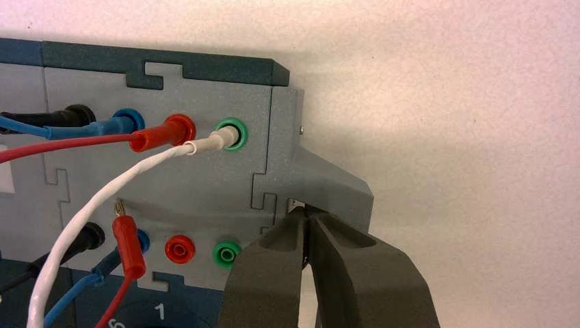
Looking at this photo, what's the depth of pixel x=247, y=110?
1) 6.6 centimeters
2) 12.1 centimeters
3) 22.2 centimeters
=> 2)
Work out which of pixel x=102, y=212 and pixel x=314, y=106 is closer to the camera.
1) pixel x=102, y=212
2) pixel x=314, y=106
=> 1)
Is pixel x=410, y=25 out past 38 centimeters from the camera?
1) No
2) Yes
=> 1)
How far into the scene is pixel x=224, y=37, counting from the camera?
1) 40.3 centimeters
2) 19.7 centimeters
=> 2)
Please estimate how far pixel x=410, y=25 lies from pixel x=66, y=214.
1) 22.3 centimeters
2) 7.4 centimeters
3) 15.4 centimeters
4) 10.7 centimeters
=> 1)
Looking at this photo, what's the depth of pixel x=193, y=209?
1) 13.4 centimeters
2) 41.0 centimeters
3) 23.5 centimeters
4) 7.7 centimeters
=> 1)
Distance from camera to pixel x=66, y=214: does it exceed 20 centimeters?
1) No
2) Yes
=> 1)
